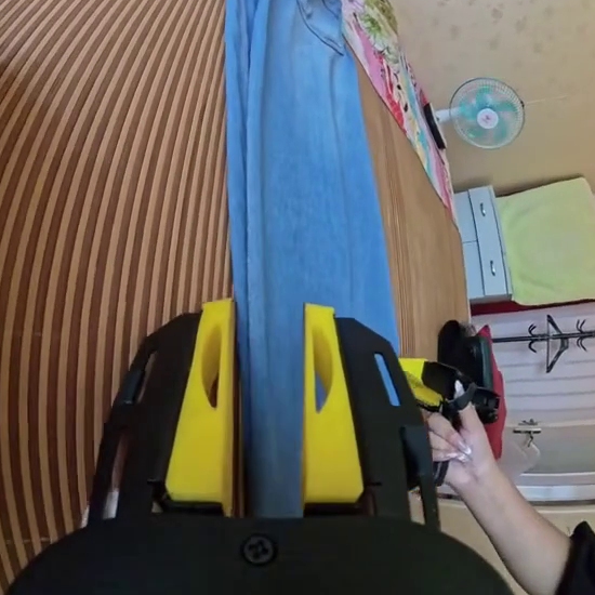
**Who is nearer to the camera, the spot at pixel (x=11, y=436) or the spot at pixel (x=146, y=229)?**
spot at pixel (x=11, y=436)

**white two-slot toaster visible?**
Nope.

